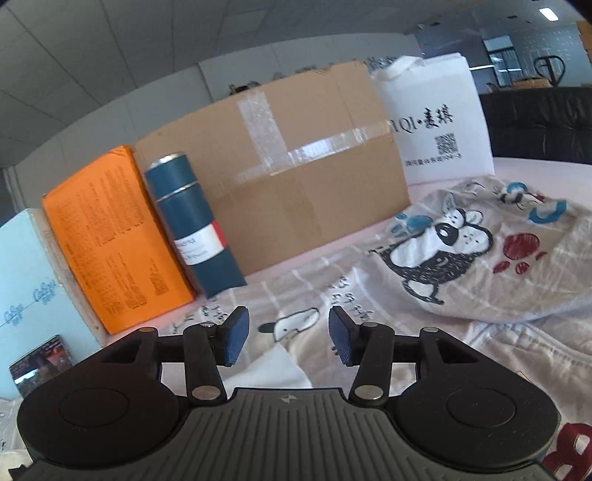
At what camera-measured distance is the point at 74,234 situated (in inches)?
14.45

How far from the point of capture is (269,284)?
374 mm

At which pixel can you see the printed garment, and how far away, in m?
[481,252], 0.244 m

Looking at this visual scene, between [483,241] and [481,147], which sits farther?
[481,147]

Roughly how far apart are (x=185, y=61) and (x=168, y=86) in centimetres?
45.0

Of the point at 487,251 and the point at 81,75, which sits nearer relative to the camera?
the point at 487,251

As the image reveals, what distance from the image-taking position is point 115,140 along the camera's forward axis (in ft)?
10.249

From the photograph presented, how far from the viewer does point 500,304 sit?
16.9 centimetres

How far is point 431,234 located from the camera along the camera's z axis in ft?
0.972

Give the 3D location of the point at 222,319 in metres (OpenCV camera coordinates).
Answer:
(-0.080, 0.092, 0.330)

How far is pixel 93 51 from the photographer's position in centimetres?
163.2

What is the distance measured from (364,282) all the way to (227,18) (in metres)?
3.392

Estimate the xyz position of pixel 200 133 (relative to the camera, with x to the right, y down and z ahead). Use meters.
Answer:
(-0.130, -0.171, 0.379)

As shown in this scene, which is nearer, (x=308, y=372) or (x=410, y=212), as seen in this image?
(x=308, y=372)

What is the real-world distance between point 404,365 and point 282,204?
316mm

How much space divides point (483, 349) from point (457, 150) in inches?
18.03

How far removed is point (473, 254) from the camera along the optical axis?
0.247 metres

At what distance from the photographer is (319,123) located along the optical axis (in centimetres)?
39.6
